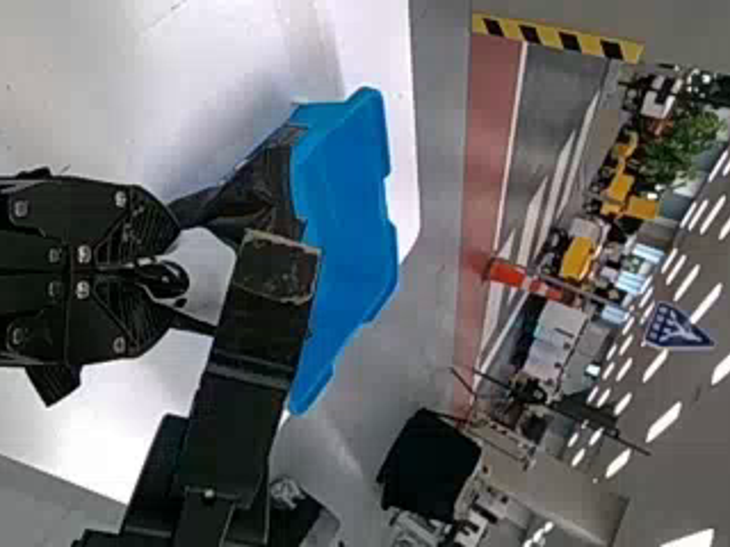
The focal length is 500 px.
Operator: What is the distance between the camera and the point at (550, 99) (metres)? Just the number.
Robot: 4.534
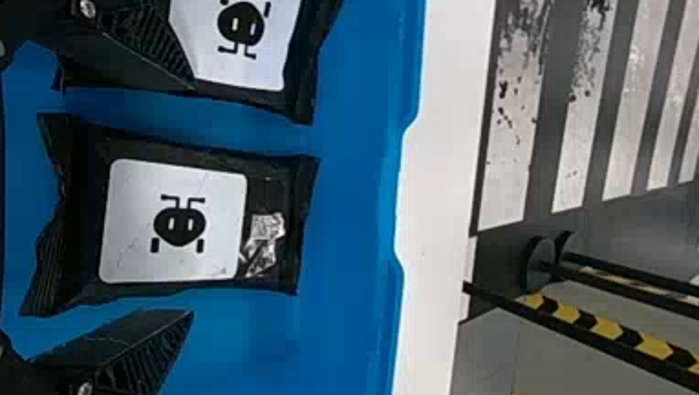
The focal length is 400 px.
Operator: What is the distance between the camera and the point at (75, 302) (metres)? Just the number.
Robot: 0.174
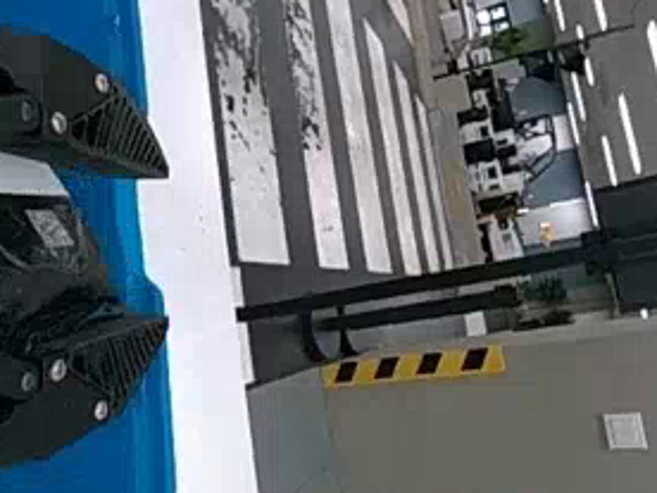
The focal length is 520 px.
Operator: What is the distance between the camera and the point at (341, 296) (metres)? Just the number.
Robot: 1.523
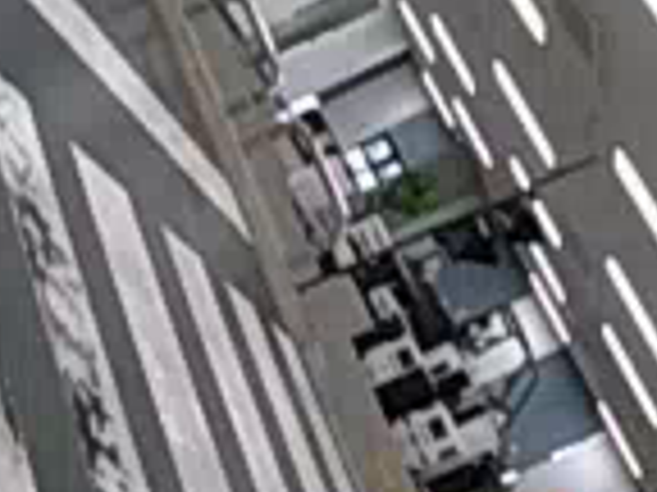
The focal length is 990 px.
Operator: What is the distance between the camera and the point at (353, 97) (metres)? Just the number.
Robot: 7.881
